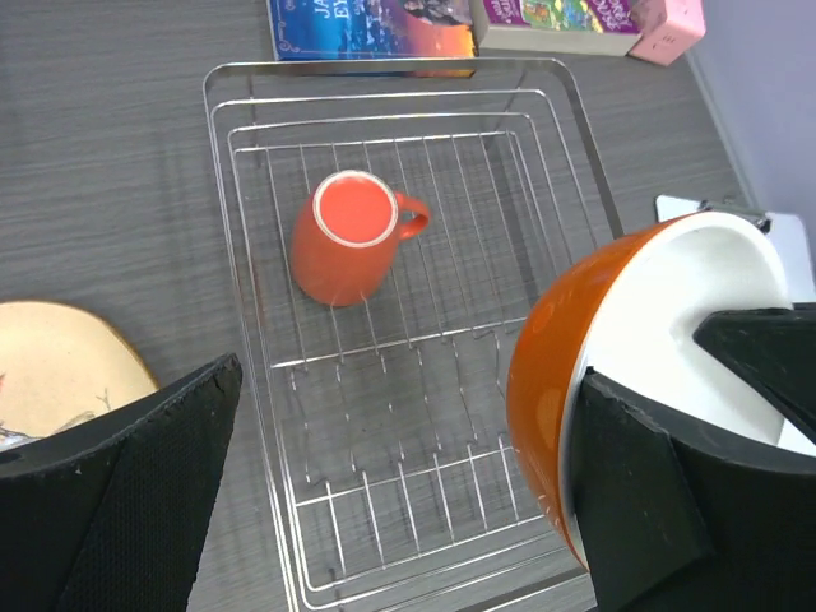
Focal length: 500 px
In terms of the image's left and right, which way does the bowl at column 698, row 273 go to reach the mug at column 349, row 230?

left

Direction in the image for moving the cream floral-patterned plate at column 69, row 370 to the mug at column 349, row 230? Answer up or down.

up

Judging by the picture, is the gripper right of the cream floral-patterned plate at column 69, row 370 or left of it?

right

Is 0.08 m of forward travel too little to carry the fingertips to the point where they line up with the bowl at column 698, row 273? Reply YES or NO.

NO

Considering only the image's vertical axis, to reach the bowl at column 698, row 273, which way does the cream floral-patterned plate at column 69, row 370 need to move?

up

